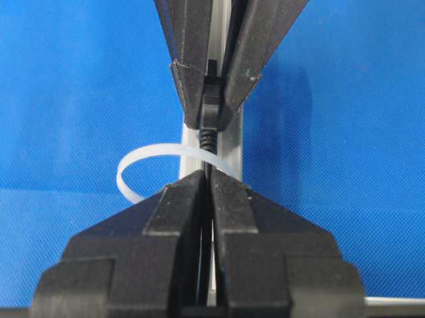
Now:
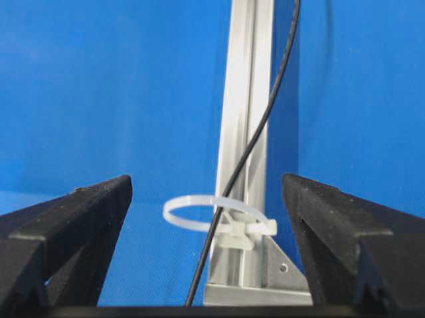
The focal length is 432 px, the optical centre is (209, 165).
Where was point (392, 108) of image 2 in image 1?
[394, 74]
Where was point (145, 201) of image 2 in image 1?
[102, 189]
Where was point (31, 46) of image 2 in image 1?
out of view
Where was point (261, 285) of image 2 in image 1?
hidden
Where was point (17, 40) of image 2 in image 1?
out of view
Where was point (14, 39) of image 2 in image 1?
out of view
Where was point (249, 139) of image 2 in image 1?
hidden
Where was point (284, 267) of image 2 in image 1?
hidden
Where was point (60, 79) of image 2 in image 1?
out of view
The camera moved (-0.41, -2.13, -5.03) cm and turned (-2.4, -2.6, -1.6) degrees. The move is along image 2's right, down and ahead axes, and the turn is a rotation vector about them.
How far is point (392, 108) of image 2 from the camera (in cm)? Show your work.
In image 1: (394, 74)
Lens distortion: small
Corrected for the turn = (394, 74) rotated by (2.4, 2.6, 1.6) degrees = (422, 58)
Disparity in y = 58 − 108 = -50 px
Pixels from centre = 58 − 165 = -107 px
Depth = (focal length × move down − pixels from centre × move ahead) / disparity = (432 × (-2.13) − (-107) × (-5.03)) / (-50) = (-920.16 − 538.21) / (-50) = -1458.37 / (-50) = 29.2 cm
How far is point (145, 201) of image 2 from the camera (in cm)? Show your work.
In image 1: (102, 189)
Lens distortion: small
Corrected for the turn = (102, 189) rotated by (2.4, 2.6, 1.6) degrees = (122, 168)
Disparity in y = 168 − 201 = -33 px
Pixels from centre = 168 − 165 = 3 px
Depth = (focal length × move down − pixels from centre × move ahead) / disparity = (432 × (-2.13) − 3 × (-5.03)) / (-33) = (-920.16 − (-15.09)) / (-33) = -905.07 / (-33) = 27.4 cm
